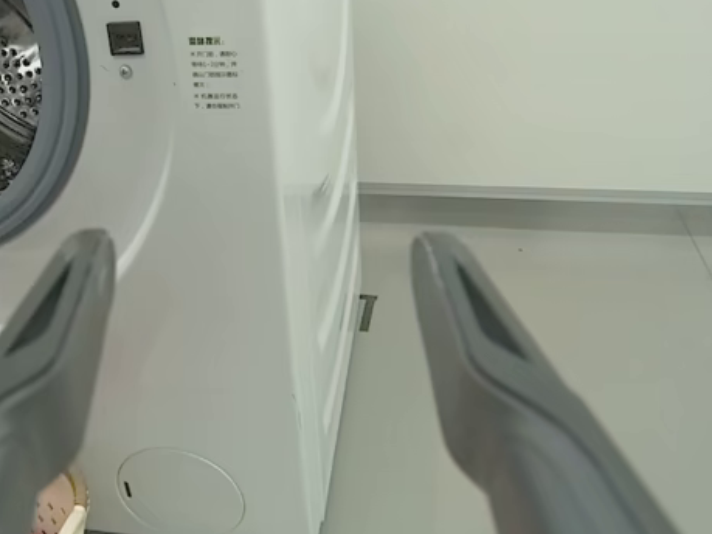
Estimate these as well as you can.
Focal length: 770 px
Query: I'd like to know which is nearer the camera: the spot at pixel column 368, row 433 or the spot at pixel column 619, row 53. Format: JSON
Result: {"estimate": "spot at pixel column 368, row 433"}
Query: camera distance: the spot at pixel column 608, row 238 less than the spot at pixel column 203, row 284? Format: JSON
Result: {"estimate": false}
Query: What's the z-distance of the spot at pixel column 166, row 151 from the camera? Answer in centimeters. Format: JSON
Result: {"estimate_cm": 43.9}
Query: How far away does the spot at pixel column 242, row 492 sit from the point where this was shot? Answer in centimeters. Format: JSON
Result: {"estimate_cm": 57.6}
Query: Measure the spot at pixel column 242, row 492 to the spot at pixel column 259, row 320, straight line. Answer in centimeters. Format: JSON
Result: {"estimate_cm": 16.0}
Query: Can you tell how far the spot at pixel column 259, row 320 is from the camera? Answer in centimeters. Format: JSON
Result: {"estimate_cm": 48.8}
